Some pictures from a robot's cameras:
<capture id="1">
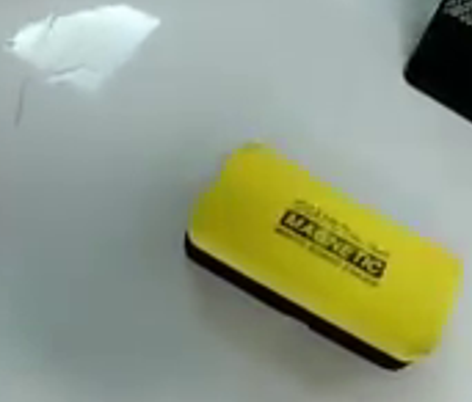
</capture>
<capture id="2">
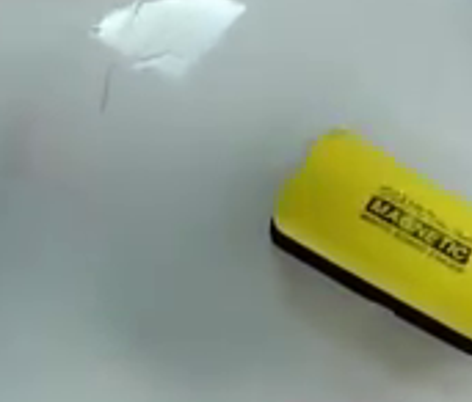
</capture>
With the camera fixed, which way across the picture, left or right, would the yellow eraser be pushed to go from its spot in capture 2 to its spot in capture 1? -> left
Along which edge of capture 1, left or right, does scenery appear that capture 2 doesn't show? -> right
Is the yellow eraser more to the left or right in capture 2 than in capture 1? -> right
